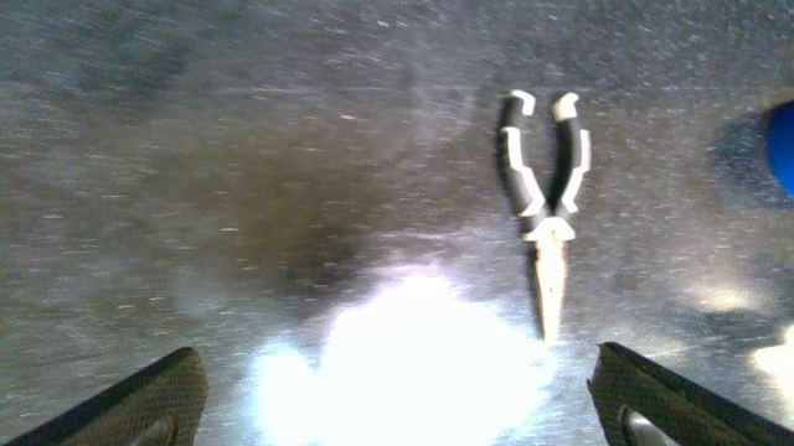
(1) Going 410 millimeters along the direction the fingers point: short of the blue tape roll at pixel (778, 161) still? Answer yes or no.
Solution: No.
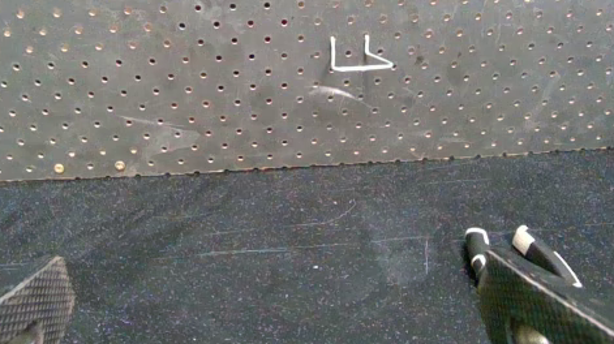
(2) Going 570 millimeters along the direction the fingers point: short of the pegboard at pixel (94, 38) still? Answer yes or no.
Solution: No.
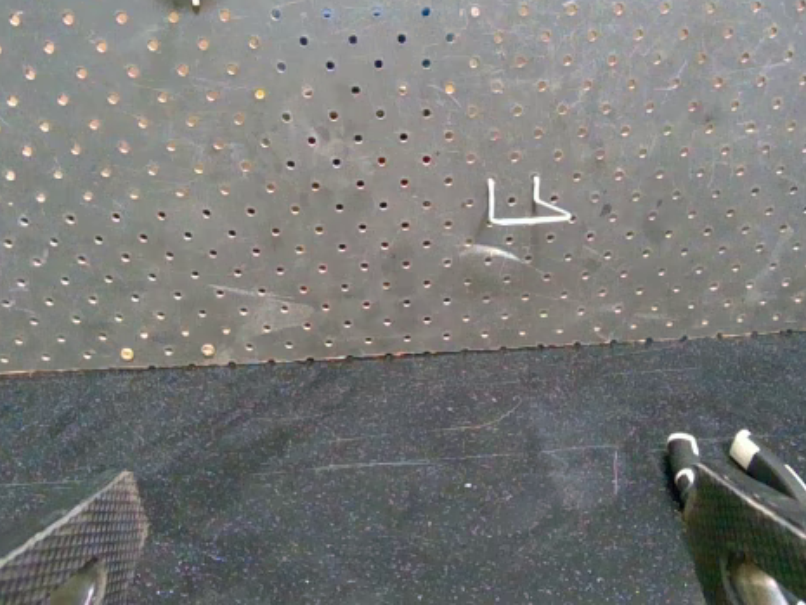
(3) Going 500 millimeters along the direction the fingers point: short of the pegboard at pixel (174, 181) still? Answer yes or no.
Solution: No.
